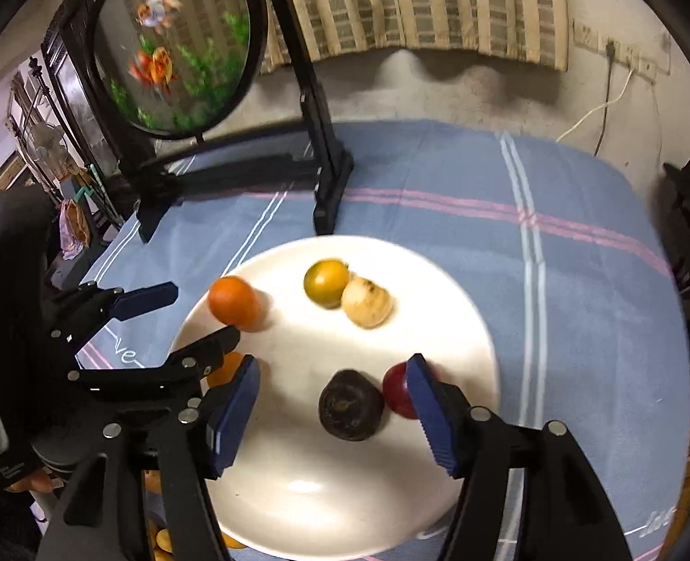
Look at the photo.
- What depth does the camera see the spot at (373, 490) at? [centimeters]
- 14.6 cm
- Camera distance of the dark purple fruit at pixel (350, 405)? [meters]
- 0.165 m
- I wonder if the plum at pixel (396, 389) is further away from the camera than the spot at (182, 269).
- Nope
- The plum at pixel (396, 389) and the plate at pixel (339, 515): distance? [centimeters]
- 9.7 cm
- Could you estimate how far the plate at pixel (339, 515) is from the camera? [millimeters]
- 136 mm
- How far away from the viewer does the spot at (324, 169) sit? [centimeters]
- 29.5 cm
